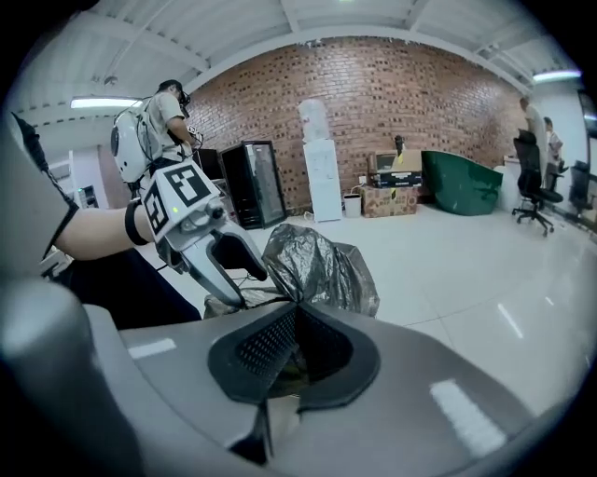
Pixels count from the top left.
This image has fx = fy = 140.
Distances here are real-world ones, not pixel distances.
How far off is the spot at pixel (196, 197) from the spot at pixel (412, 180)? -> 69.4 inches
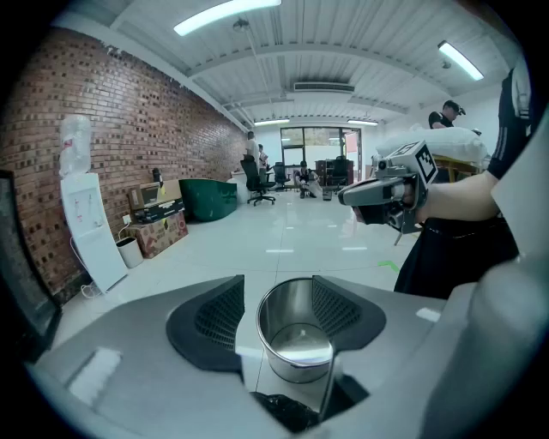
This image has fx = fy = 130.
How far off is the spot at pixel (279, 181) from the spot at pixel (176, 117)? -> 145.1 inches
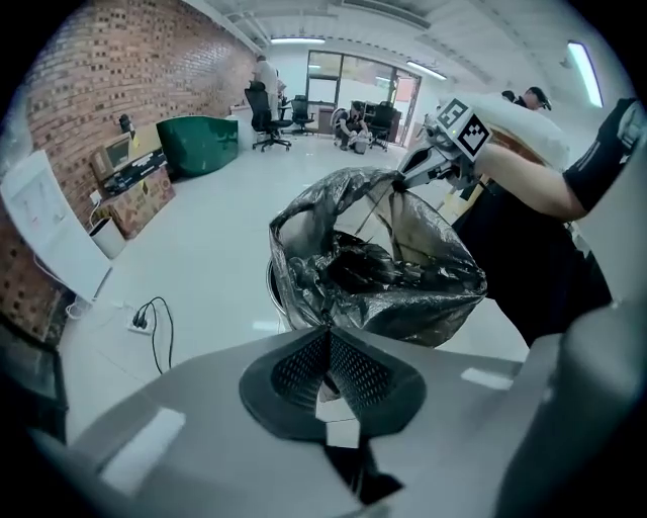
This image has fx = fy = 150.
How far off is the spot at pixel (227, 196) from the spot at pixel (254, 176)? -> 16.9 inches
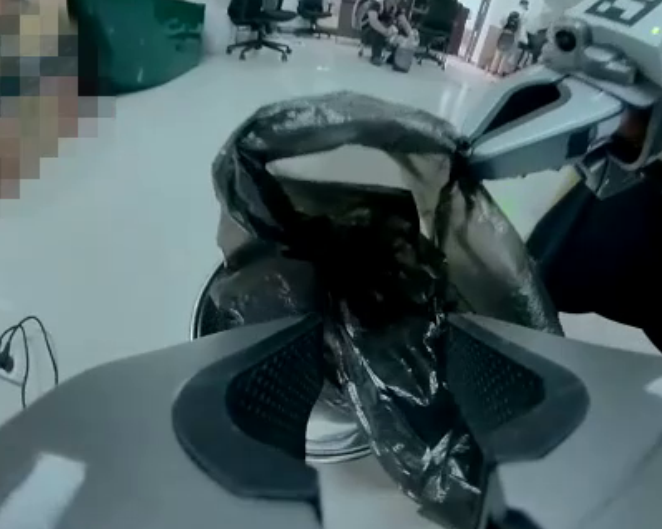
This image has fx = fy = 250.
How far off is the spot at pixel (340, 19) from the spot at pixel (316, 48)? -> 53.3 inches
